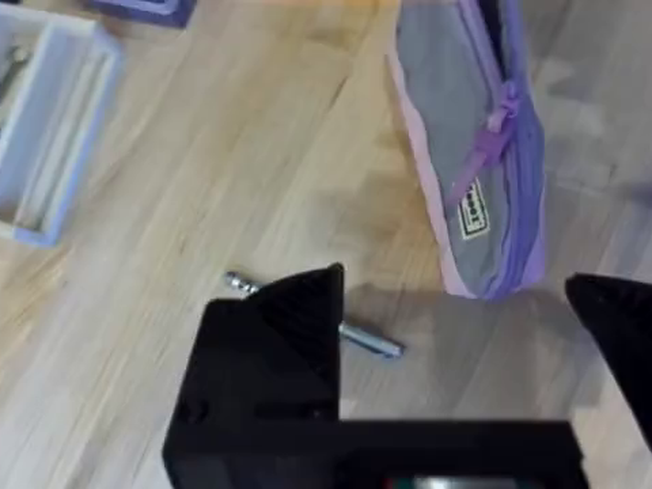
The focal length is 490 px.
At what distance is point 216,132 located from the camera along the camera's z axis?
40.8 cm

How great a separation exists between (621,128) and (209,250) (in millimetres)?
319

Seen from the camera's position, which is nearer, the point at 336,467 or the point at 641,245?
the point at 336,467

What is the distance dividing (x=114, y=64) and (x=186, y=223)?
0.513 feet

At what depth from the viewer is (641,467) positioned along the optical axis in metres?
0.306

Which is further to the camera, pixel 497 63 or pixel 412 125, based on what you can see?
pixel 412 125

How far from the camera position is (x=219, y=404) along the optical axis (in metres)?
0.100

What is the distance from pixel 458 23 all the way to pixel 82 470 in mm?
401

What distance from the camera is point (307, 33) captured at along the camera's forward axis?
411 mm

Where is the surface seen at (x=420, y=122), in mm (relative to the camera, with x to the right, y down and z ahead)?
(66, -84, 340)

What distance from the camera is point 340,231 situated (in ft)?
1.224

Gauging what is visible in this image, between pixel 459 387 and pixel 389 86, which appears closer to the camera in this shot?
pixel 459 387

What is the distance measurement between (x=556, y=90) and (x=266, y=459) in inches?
14.40

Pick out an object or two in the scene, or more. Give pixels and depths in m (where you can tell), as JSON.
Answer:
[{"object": "clear plastic box", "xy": [10, 124]}, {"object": "bag", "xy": [478, 163], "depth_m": 0.278}, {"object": "silver-grey pen", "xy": [370, 341], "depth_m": 0.344}]

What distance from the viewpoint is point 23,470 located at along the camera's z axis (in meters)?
0.382

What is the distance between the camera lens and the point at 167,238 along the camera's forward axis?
398 mm

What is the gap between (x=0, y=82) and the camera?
44.0 cm

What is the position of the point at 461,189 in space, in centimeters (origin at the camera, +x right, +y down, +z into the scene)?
(8.2, -3.3, 29.7)
